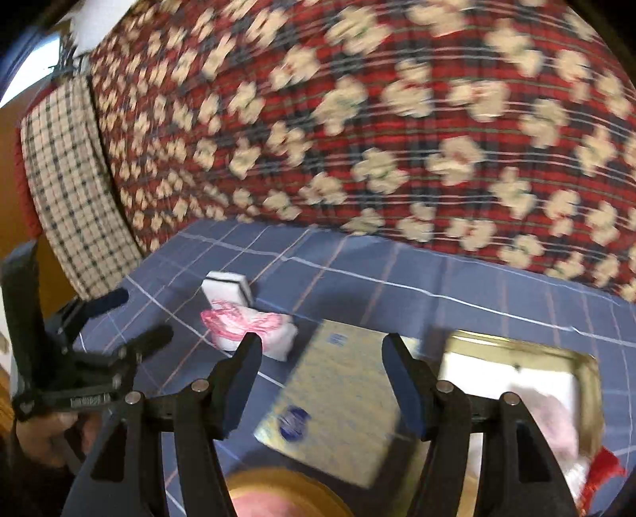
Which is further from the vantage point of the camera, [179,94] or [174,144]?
[174,144]

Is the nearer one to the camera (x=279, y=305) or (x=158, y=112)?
(x=279, y=305)

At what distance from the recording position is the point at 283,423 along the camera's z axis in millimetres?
155

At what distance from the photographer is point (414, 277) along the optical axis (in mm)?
328

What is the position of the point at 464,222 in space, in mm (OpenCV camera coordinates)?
(216, -78, 317)

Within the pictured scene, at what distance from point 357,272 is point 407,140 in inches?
7.80

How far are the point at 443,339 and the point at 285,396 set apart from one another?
18.3cm

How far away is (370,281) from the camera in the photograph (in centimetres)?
33.5

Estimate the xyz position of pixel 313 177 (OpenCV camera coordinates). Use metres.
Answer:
(-0.012, -0.154, 0.367)

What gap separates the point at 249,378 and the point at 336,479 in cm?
14.9

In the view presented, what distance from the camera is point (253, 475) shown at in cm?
13.1

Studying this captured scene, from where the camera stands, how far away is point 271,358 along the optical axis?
0.261 meters

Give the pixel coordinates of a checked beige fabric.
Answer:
(68, 175)

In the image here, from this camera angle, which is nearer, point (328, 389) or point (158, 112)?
point (328, 389)

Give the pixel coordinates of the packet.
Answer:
(251, 328)

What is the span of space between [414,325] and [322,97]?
316 mm

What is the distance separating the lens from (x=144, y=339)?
5.32 inches

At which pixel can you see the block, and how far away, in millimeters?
[229,286], 273 millimeters

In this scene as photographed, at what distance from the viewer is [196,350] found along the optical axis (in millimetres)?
276

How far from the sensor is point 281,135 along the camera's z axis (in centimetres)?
33.0

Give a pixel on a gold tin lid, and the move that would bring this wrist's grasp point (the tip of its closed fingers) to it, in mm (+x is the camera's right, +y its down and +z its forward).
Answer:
(338,402), offset (12, 58, 32)

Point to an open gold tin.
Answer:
(525,354)
